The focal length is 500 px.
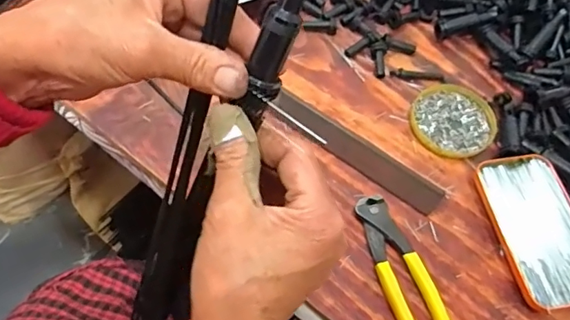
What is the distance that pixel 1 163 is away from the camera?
3.500 feet

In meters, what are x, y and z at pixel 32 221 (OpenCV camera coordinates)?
(-0.628, 0.152, 1.213)

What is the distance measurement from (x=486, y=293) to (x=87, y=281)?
0.451m

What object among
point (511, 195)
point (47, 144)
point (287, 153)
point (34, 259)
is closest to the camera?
point (287, 153)

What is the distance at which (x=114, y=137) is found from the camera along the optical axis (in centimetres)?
48.7

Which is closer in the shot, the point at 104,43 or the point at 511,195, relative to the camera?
the point at 104,43

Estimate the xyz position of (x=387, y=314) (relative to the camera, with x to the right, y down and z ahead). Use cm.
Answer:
(8.7, 13.2, 43.0)

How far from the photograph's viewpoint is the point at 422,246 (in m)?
0.466

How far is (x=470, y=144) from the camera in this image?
524 millimetres

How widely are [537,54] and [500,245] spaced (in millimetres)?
239

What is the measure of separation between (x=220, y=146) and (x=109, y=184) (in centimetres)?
103.2

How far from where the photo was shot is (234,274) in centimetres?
23.8

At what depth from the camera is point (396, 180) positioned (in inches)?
19.65

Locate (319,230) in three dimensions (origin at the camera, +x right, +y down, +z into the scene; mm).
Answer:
(17, 35, 249)

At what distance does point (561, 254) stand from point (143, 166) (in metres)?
0.398

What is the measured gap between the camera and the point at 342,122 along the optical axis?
529 millimetres

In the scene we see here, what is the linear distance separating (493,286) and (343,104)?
0.745 feet

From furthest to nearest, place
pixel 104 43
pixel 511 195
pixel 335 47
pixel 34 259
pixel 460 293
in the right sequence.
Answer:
1. pixel 34 259
2. pixel 335 47
3. pixel 511 195
4. pixel 460 293
5. pixel 104 43

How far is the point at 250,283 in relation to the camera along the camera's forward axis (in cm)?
23.7

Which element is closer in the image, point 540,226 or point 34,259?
point 540,226

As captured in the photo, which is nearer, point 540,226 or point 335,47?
point 540,226

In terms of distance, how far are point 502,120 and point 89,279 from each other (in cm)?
50.8

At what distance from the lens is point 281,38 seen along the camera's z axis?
0.850ft
